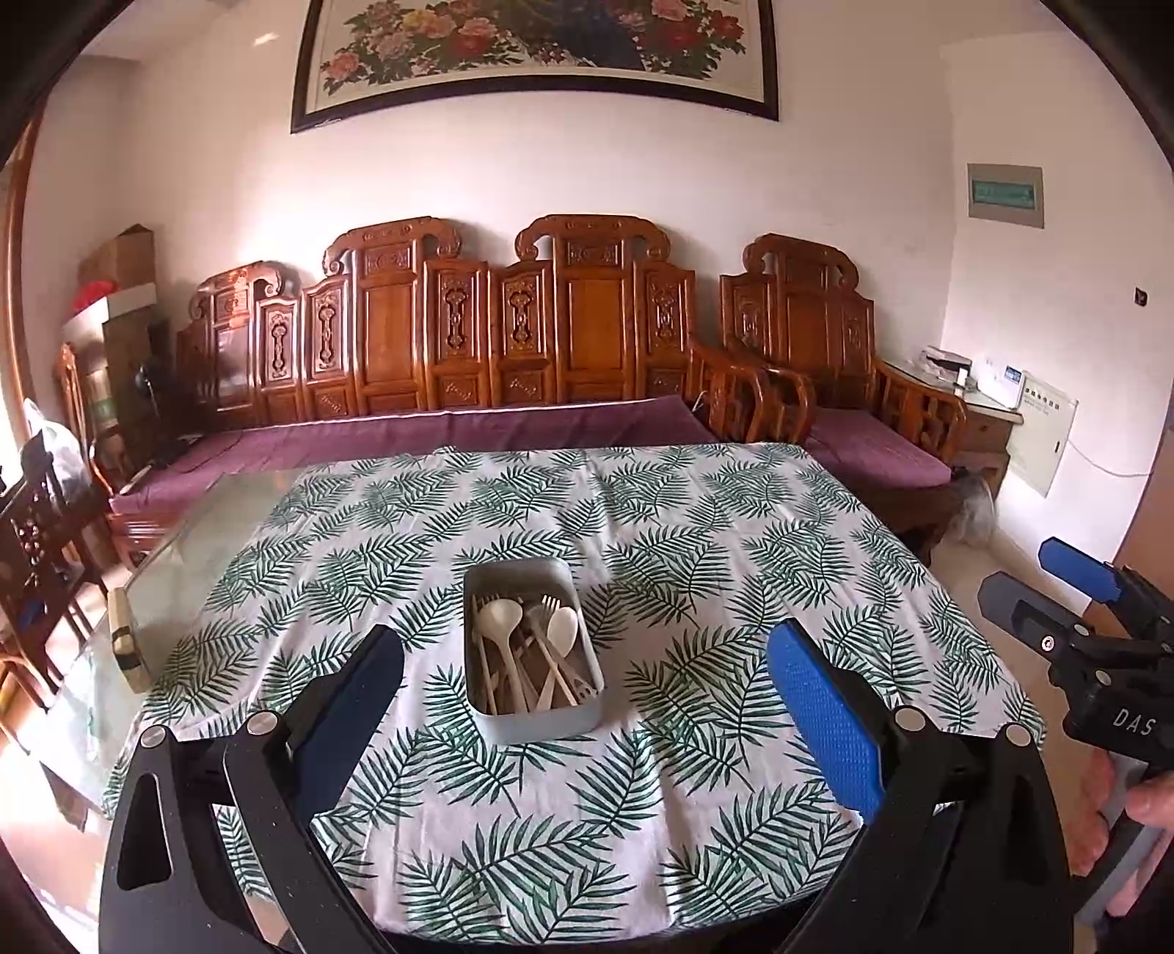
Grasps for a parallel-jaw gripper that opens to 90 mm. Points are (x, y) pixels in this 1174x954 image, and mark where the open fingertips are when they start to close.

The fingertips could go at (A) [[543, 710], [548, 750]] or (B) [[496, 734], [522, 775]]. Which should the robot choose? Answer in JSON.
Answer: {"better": "A", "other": "finger_hits_object"}

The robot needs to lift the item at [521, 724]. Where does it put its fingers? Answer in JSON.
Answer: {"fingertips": [[532, 756], [542, 707]]}

